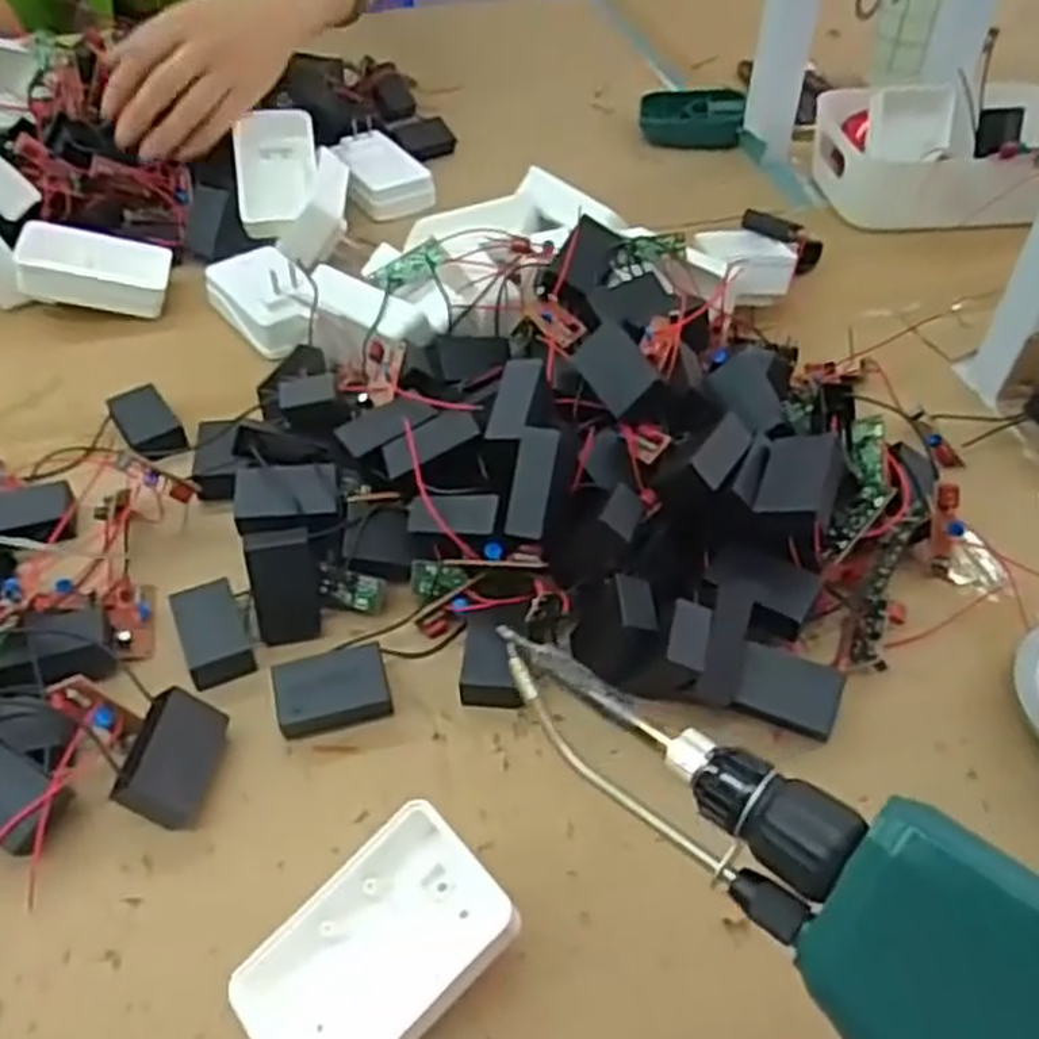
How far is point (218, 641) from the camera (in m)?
0.412
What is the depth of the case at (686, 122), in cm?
80.5
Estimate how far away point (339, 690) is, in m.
0.392
